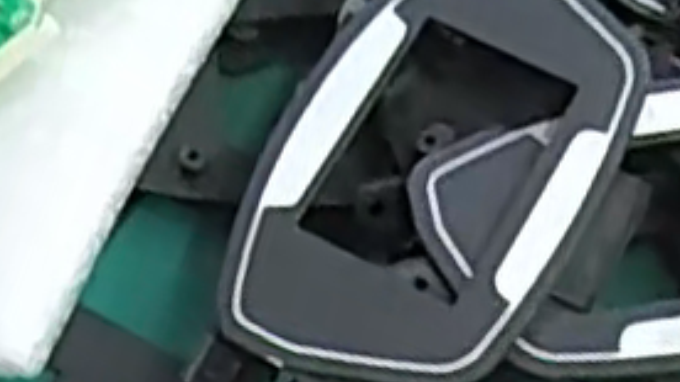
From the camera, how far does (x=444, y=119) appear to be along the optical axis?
1.045 feet

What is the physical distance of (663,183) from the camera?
317 mm

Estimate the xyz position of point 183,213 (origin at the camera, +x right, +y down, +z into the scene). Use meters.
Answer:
(-0.033, 0.005, 0.331)

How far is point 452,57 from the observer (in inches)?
12.77

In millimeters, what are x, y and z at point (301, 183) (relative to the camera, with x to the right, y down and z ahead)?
(-7, -1, 303)

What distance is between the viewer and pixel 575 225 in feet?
0.975

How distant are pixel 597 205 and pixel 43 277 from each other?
106mm

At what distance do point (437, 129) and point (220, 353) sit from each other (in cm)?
6.4

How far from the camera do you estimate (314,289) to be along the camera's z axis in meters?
0.296

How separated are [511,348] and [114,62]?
9.7 cm

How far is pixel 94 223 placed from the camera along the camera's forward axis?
0.285 metres

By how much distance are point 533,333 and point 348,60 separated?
0.222ft

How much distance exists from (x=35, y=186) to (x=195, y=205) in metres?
0.050

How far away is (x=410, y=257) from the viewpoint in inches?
11.92

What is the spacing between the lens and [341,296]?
0.969ft

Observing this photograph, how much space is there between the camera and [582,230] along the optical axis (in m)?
0.297

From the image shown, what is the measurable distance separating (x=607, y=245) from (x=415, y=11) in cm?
6.4

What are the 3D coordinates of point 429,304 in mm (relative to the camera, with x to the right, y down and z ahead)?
(17, 22, 295)
